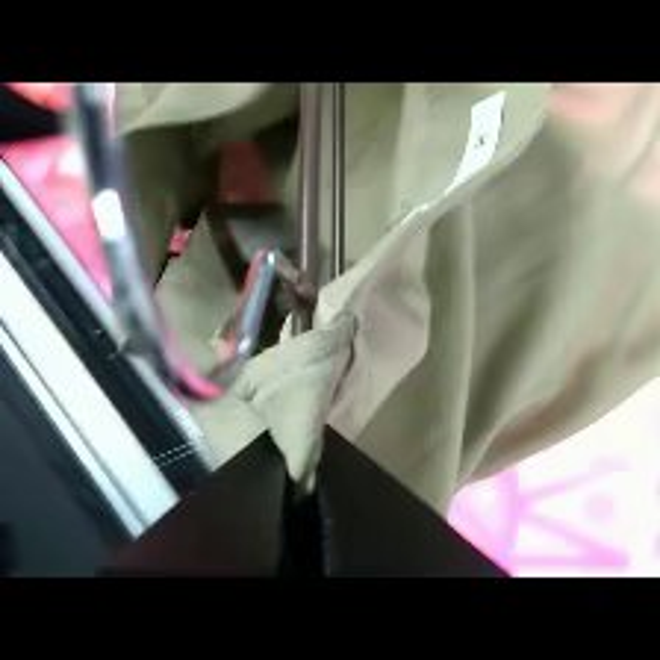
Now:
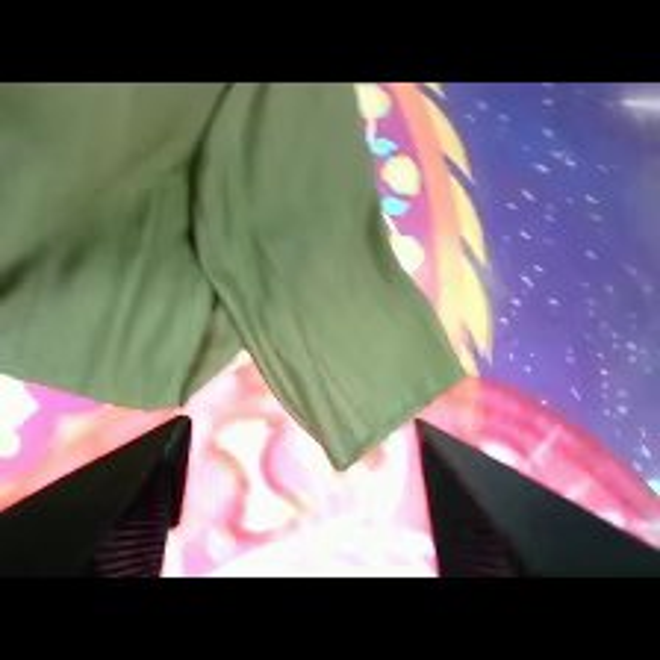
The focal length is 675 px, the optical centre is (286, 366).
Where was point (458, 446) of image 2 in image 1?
on the gripper
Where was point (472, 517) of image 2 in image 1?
on the gripper
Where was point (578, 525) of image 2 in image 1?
on the gripper
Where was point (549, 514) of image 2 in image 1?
on the gripper
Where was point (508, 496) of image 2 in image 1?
on the gripper
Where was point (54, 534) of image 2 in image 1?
on the gripper
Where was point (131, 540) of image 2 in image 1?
on the gripper
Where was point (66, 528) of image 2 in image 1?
on the gripper
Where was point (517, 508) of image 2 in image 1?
on the gripper
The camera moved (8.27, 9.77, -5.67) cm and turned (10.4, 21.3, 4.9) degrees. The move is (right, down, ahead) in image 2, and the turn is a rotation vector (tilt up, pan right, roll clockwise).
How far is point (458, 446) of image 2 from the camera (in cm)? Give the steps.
Same point in image 1: it moves with the camera, so can't triangulate
Estimated depth: about 14.4 cm
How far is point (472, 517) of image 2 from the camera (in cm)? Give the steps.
Same point in image 1: it moves with the camera, so can't triangulate
Estimated depth: about 12.6 cm
